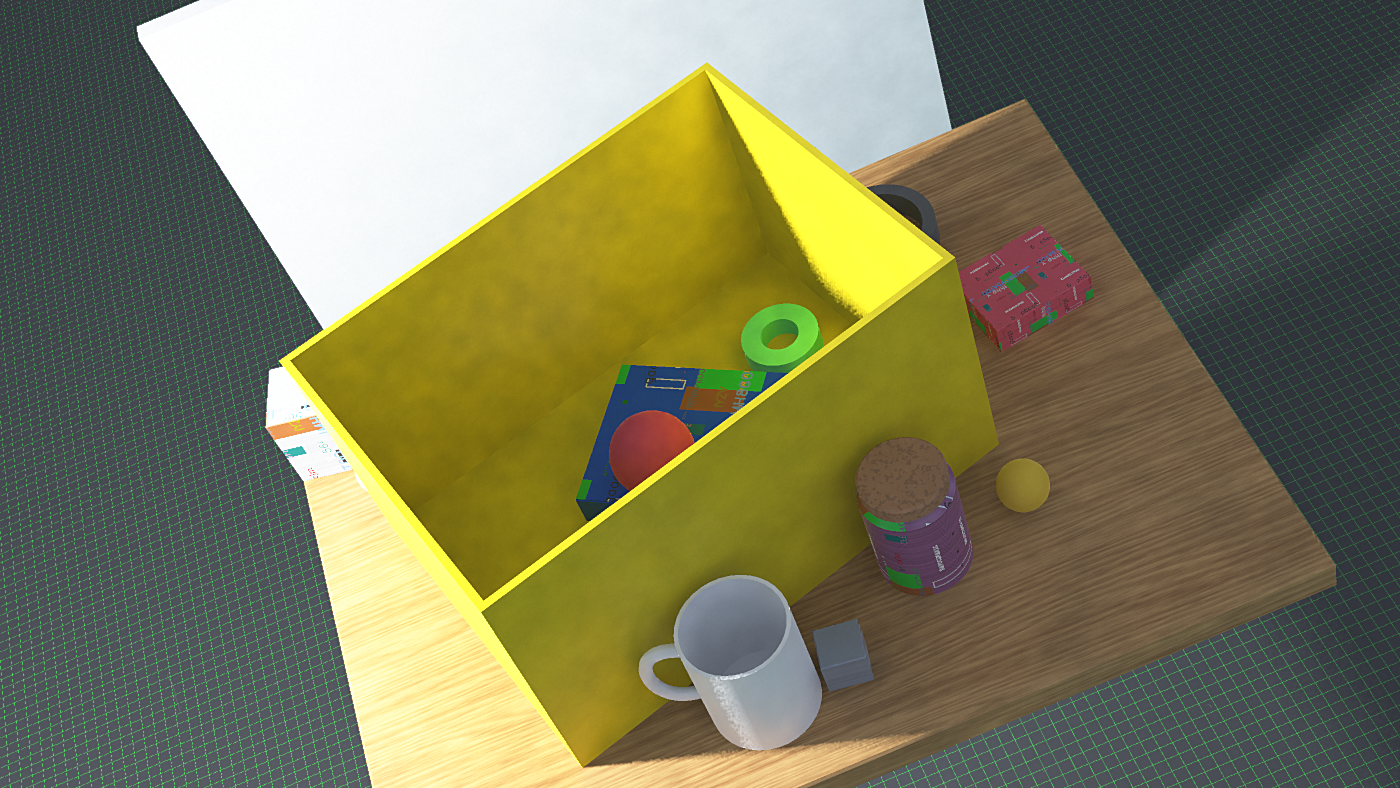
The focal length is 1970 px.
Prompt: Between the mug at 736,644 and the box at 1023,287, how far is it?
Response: Roughly 0.37 meters

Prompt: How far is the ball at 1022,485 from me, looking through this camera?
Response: Roughly 1.44 meters

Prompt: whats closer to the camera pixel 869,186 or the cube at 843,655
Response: The cube at 843,655

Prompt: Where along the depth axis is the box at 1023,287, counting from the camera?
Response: Roughly 1.56 meters

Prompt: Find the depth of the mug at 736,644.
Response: Roughly 1.43 meters

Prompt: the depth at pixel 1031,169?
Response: Roughly 1.67 meters

